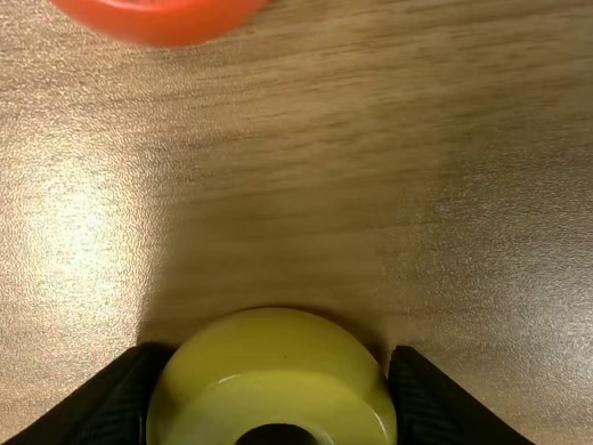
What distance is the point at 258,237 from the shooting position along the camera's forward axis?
8.7cm

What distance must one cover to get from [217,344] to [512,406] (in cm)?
7.3

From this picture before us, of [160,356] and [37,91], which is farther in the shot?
[160,356]

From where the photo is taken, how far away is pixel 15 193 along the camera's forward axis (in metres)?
0.080

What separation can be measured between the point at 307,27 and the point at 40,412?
9.9cm

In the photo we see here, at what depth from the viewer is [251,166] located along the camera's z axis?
0.269 feet

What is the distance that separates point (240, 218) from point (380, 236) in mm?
28

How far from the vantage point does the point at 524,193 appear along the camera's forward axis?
8.9 centimetres

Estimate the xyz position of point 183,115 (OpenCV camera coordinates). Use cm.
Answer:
(-2.0, -1.9, 7.8)

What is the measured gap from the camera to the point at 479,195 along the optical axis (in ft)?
0.289

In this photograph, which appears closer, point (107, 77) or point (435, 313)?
point (107, 77)

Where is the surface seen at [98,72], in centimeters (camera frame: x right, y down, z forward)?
(-3.4, -2.6, 7.4)

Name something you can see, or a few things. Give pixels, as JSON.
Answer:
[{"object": "yellow ring", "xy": [277, 371]}]

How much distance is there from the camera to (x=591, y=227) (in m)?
0.093

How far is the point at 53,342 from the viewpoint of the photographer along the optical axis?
0.298 ft

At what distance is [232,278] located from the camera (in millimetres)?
89

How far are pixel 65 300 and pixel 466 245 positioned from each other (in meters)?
0.082
